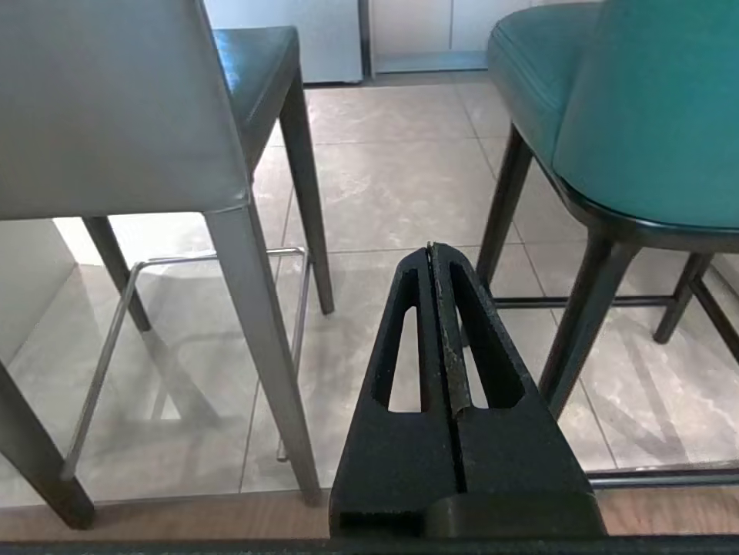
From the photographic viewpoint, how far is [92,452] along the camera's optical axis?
875 millimetres

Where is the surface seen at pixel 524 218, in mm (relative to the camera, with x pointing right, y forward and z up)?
(423, 1342, 160)

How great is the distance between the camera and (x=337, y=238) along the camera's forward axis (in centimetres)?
131.5

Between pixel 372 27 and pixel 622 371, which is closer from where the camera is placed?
pixel 622 371

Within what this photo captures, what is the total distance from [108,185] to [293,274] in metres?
0.791

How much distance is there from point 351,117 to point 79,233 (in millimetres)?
1003

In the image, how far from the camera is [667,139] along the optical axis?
308 millimetres

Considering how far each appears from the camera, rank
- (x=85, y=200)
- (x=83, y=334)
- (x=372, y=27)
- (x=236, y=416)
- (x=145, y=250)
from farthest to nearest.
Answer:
(x=372, y=27), (x=145, y=250), (x=83, y=334), (x=236, y=416), (x=85, y=200)

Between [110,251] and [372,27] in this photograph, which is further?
[372,27]

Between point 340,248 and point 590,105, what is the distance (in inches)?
38.01

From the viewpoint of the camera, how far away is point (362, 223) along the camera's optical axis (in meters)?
1.357

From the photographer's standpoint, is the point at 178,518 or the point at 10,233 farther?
the point at 10,233

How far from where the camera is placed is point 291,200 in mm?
1459

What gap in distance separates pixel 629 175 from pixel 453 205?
1064 millimetres

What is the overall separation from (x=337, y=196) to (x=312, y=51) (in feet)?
2.894

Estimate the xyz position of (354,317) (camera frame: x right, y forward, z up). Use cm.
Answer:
(-3.1, 108.9, -8.8)

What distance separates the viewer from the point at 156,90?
0.368 metres

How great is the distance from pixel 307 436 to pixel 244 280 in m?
0.284

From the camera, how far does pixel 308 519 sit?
766 millimetres

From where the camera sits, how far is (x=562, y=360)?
1.699 ft

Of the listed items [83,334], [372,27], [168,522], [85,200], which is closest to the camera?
[85,200]

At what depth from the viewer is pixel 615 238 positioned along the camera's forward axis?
1.312 ft

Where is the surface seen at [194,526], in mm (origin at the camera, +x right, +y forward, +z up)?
(-267, 770, -380)
